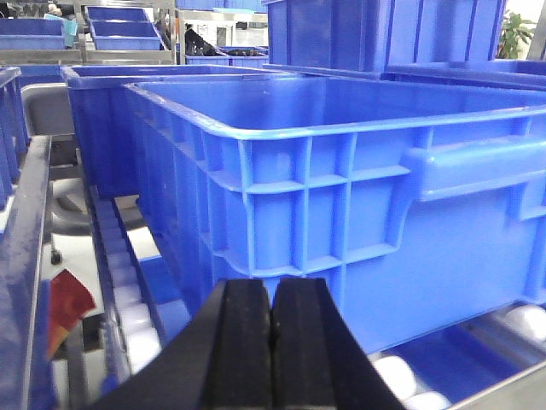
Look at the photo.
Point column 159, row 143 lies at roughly 386 millimetres from the camera.
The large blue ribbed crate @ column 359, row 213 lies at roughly 240 millimetres from the camera.
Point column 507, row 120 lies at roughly 262 millimetres from the camera.
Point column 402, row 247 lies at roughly 263 millimetres from the camera.
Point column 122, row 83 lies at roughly 560 millimetres from the camera.
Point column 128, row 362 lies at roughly 300 millimetres from the camera.
